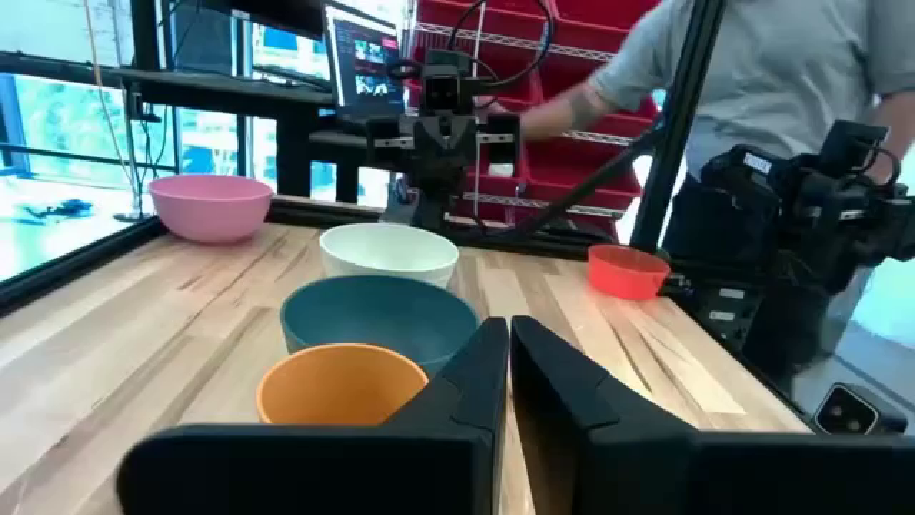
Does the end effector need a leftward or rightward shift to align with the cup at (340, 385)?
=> Easy: left.
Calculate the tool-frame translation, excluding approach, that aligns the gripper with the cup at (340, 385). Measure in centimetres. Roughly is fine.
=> Shift 8 cm left and 9 cm down.
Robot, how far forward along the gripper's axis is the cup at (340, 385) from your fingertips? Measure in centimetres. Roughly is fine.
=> The cup at (340, 385): 11 cm.
